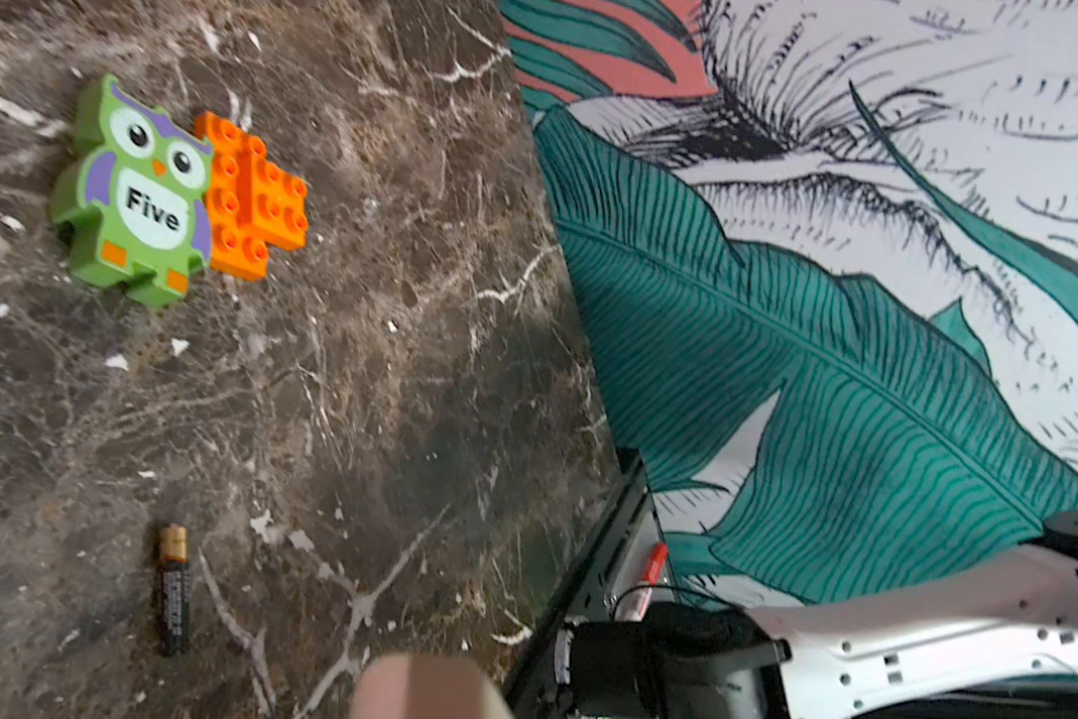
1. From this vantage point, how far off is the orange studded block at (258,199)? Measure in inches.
11.8 in
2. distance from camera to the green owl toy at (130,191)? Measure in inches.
9.8 in
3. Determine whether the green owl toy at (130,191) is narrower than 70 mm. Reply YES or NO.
YES
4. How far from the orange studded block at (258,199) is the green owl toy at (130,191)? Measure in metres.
0.062 m
